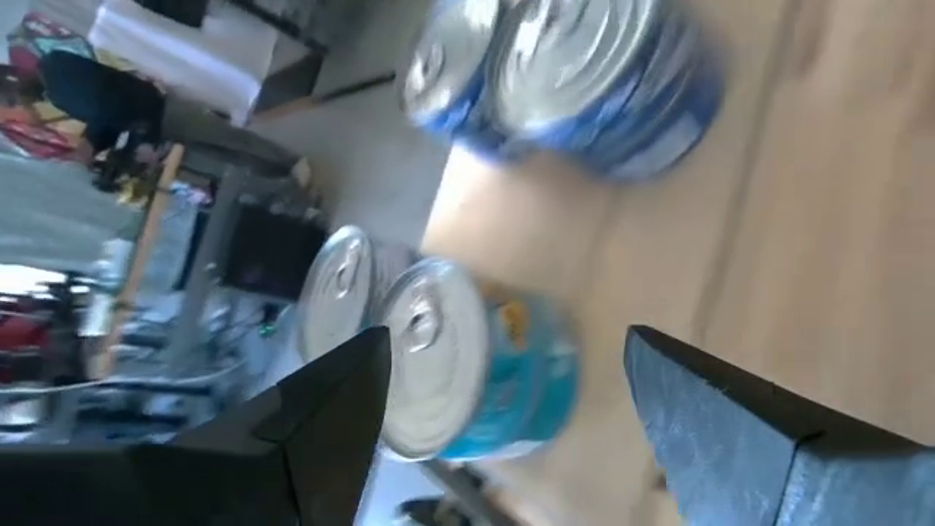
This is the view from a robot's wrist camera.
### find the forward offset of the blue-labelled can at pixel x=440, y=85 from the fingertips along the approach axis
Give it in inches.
7.0 in more.

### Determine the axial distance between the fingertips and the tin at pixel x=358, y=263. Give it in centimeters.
Looks like 14.8 cm.

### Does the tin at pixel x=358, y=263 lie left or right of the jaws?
I'd say left.

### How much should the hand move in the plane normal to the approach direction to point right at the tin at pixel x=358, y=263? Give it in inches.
Shift 2.8 in left and 1.2 in down.

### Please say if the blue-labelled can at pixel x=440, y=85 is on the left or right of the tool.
left

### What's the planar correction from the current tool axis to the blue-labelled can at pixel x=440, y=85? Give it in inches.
Shift 1.1 in left and 2.4 in up.

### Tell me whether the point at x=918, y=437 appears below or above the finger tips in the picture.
In the picture, the point at x=918, y=437 is below the finger tips.

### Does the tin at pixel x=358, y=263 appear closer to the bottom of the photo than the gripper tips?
No.

